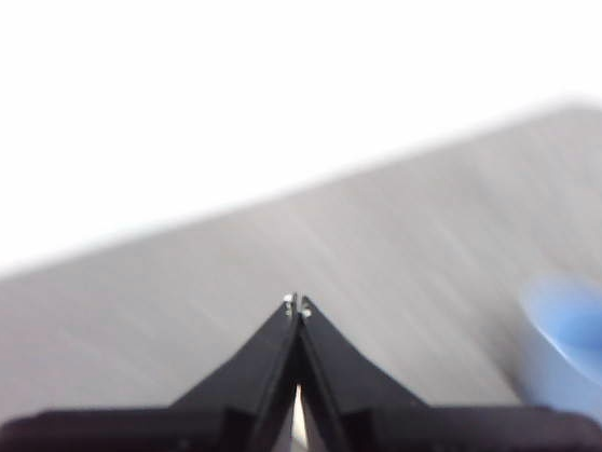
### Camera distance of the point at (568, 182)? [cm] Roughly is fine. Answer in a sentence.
The estimated depth of the point at (568, 182) from the camera is 75 centimeters.

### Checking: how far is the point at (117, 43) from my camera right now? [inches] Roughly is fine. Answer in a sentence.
From the lens, the point at (117, 43) is about 23 inches away.

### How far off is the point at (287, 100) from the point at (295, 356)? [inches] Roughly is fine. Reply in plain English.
Straight-line distance, the point at (295, 356) to the point at (287, 100): 25 inches.

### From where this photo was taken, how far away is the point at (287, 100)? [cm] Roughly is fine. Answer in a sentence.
The point at (287, 100) is at a depth of 70 centimeters.

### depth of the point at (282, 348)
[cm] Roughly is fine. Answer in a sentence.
In this image, the depth of the point at (282, 348) is roughly 10 centimeters.

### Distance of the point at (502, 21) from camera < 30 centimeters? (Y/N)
N

